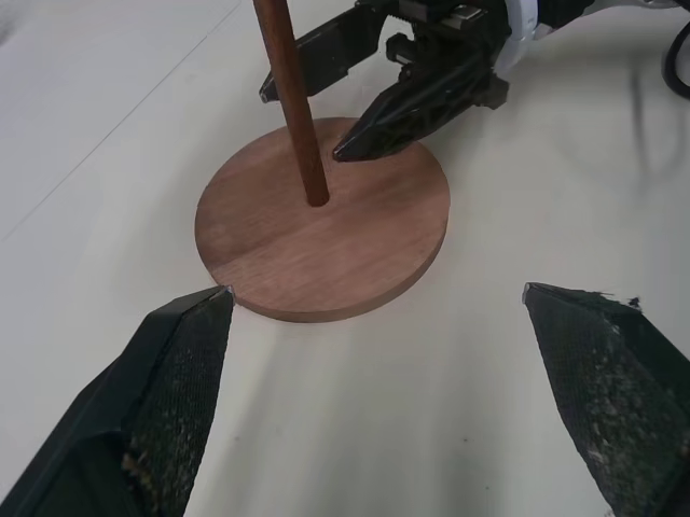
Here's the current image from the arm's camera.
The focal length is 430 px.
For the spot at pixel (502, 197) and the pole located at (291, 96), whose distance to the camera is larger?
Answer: spot at pixel (502, 197)
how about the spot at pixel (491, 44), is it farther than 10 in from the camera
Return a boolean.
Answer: False
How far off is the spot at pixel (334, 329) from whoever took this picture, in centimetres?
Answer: 20.5
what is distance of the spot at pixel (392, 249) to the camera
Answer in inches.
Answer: 8.4
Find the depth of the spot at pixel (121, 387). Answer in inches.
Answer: 2.4
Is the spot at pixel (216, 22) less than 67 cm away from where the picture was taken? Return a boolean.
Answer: True
